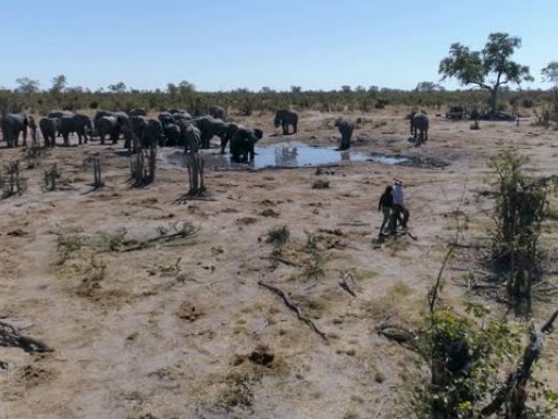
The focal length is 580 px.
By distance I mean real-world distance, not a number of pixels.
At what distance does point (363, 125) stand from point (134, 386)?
28.1 meters

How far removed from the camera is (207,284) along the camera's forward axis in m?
9.26

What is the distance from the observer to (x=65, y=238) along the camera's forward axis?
36.8 feet

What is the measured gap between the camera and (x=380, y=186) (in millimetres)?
16365

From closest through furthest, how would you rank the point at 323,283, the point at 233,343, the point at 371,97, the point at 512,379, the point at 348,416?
the point at 512,379 < the point at 348,416 < the point at 233,343 < the point at 323,283 < the point at 371,97

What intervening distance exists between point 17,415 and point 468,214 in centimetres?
1009

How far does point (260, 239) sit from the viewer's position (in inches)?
450

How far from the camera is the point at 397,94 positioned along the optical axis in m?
74.8

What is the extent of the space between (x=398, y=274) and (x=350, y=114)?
32.0 m

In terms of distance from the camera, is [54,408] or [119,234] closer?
[54,408]

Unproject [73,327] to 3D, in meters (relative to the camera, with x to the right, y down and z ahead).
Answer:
(-2.79, 1.60, 7.81)

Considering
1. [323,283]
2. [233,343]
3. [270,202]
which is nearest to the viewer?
[233,343]

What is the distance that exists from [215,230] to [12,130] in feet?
49.6

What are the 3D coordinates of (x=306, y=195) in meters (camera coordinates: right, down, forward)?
(0.72, -0.38, 15.41)

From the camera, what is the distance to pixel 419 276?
9.49m

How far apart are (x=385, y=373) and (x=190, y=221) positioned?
22.8ft

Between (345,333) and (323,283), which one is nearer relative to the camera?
(345,333)

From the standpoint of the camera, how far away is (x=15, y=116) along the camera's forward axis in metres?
23.3

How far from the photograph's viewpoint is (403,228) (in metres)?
12.0

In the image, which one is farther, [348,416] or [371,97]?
[371,97]

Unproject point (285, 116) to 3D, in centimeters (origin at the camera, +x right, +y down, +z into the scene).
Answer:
(33, -470, 2950)

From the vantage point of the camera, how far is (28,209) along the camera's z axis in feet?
45.1

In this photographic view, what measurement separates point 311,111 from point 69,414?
38.7 metres
